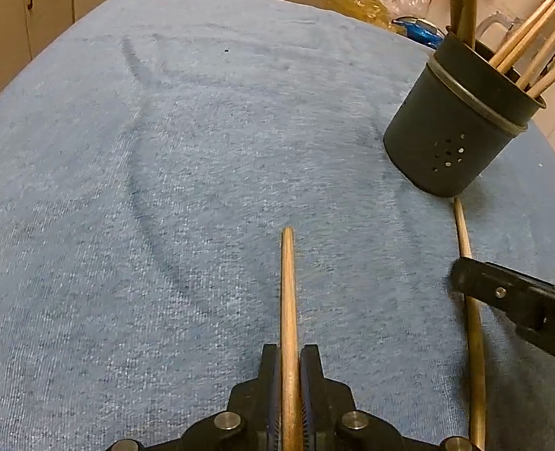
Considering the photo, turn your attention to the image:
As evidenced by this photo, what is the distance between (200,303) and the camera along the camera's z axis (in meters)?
0.131

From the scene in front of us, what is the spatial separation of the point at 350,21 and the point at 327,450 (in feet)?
1.717

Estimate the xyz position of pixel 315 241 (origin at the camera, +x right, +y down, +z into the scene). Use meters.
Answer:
(0.019, 0.008, 0.164)

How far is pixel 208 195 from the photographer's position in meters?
0.166

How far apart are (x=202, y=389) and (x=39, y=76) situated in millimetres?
271

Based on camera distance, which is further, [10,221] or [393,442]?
[10,221]

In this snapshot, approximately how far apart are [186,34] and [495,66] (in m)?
0.270

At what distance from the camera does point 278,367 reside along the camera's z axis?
0.102 m

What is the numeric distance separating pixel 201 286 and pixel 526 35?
0.901ft

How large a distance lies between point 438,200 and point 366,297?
10.6cm

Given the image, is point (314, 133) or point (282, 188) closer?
point (282, 188)

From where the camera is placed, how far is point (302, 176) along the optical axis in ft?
0.625

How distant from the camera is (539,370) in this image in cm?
14.9

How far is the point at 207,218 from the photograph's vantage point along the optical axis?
0.157 metres

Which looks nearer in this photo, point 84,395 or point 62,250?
point 84,395

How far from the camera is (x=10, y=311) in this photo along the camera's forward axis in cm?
10.5

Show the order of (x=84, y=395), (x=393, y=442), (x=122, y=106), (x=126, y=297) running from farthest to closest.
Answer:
(x=122, y=106)
(x=126, y=297)
(x=84, y=395)
(x=393, y=442)

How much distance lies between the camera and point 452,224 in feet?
0.662

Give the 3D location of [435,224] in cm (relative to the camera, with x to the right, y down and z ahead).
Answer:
(10.1, -0.3, 19.7)

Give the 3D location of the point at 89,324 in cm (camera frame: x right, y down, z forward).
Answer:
(-7.5, 3.7, 11.3)

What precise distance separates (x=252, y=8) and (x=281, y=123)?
10.58 inches

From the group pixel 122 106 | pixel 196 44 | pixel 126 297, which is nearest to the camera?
pixel 126 297

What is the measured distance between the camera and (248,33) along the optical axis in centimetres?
30.9
